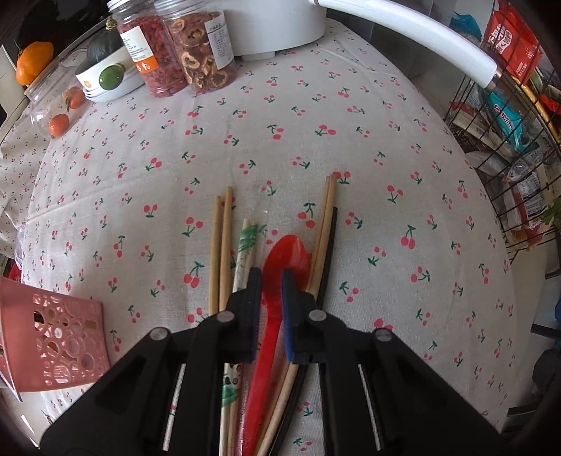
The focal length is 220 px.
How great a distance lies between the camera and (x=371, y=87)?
185mm

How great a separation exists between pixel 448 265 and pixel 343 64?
245 millimetres

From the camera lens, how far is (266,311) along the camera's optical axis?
0.399 ft

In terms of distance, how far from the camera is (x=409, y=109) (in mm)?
172

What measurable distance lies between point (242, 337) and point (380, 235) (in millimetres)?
109

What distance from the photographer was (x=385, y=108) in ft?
0.568

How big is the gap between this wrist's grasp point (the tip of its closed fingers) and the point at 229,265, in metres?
0.027

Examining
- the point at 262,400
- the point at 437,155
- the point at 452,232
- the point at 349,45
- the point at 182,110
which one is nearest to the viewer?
the point at 262,400

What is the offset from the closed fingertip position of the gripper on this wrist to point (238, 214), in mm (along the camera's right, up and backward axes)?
(-22, 39, -15)

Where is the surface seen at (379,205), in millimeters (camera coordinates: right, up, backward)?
(77, 11, -140)

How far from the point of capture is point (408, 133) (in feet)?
0.527

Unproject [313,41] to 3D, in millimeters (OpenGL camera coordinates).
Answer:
(60, 257, -225)

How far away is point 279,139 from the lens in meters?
0.164

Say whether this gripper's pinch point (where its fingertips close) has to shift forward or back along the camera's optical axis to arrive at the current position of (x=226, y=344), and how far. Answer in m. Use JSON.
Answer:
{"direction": "back", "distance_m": 0.063}

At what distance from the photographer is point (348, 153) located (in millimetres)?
156

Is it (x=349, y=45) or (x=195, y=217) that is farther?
(x=349, y=45)

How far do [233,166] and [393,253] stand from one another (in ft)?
0.431

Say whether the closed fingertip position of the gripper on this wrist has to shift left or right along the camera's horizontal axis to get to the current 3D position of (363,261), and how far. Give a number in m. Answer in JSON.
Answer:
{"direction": "right", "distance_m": 0.059}

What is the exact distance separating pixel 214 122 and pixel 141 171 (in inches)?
3.14

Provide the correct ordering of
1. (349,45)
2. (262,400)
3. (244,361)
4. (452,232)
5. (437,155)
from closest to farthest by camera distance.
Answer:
(244,361) → (262,400) → (452,232) → (437,155) → (349,45)

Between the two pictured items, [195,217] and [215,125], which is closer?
[195,217]

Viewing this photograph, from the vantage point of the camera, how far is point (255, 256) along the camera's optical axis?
0.442 feet

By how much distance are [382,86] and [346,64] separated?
5.6 cm

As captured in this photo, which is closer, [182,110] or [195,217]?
[195,217]

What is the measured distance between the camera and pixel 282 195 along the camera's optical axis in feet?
0.485

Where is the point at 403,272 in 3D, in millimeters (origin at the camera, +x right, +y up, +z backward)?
(88, -35, -121)

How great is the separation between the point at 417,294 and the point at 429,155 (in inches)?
4.85
